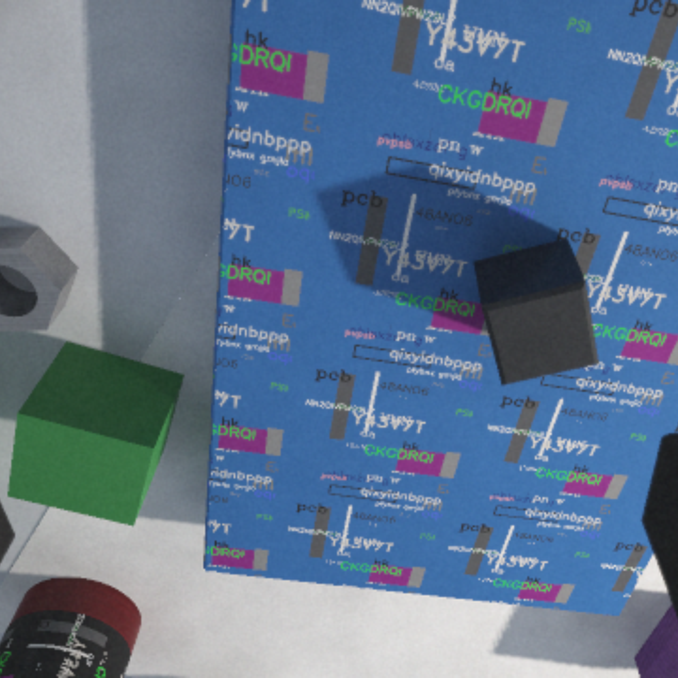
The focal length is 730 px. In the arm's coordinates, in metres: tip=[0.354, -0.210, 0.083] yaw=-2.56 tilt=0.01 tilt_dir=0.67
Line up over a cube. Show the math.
Cube: pixel (537, 311)
Where the gripper would land: (361, 193)
Gap right in the image ≈ 0.040 m
Gap up in the image ≈ -0.019 m
Image right, in the arm's axes = (cos(yaw), sin(yaw)) = (cos(-2.56), sin(-2.56)) = (-0.836, -0.549)
Image up, in the arm's axes = (-sin(yaw), cos(yaw)) = (0.549, -0.836)
Move = gap right × image right + gap up × image up = 0.040 × (-0.836, -0.549) + (-0.019) × (0.549, -0.836) = (-0.044, -0.006) m
Goal = tip + move = (0.354, -0.210) + (-0.044, -0.006) = (0.310, -0.216) m
Distance to move = √((-0.044)² + (-0.006)²) = 0.044 m
Lined up before the move (within 0.02 m)? 0.044 ≥ 0.02, so no
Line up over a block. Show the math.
Block: pixel (93, 434)
Where the gripper would land: (361, 193)
Gap right in the image ≈ -0.075 m
Gap up in the image ≈ -0.063 m
Image right, in the arm's axes = (cos(yaw), sin(yaw)) = (cos(-2.56), sin(-2.56)) = (-0.836, -0.549)
Image up, in the arm's axes = (-sin(yaw), cos(yaw)) = (0.549, -0.836)
Move = gap right × image right + gap up × image up = -0.075 × (-0.836, -0.549) + (-0.063) × (0.549, -0.836) = (0.028, 0.094) m
Goal = tip + move = (0.354, -0.210) + (0.028, 0.094) = (0.382, -0.116) m
Distance to move = √(0.028² + 0.094²) = 0.098 m
Lined up before the move (within 0.02 m)? 0.098 ≥ 0.02, so no
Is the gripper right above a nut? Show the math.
Nut: pixel (2, 294)
Where the gripper would land: (361, 193)
Gap right in the image ≈ -0.104 m
Gap up in the image ≈ -0.036 m
Image right, in the arm's axes = (cos(yaw), sin(yaw)) = (cos(-2.56), sin(-2.56)) = (-0.836, -0.549)
Image up, in the arm's axes = (-sin(yaw), cos(yaw)) = (0.549, -0.836)
Move = gap right × image right + gap up × image up = -0.104 × (-0.836, -0.549) + (-0.036) × (0.549, -0.836) = (0.067, 0.087) m
Goal = tip + move = (0.354, -0.210) + (0.067, 0.087) = (0.421, -0.123) m
Distance to move = √(0.067² + 0.087²) = 0.110 m
Lined up (within 0.02 m)? 0.110 ≥ 0.02, so no
